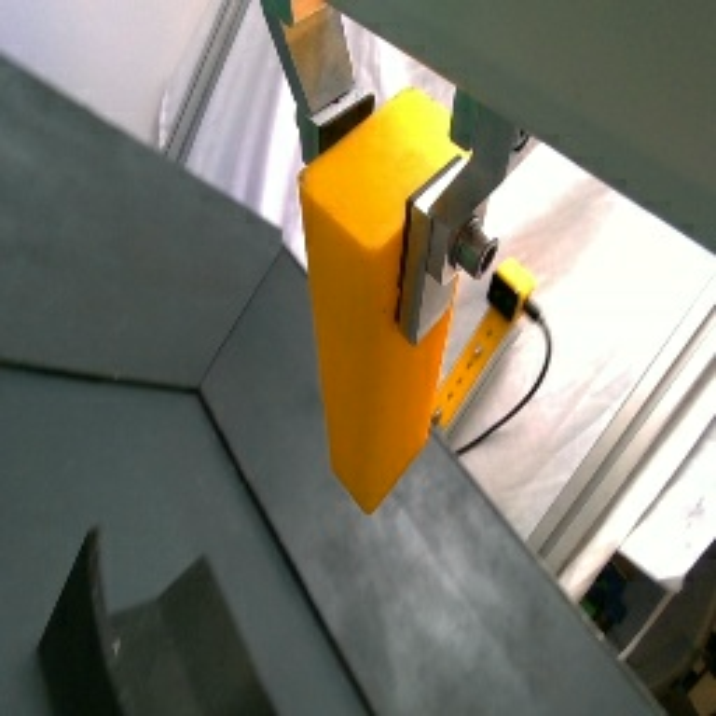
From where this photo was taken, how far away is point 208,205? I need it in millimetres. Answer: 567 mm
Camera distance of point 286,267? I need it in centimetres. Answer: 65.2 cm
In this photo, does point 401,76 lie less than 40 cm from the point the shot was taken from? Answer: no
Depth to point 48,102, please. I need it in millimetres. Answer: 416 mm
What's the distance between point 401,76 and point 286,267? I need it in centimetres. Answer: 32.3 cm
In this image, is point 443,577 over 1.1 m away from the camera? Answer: no
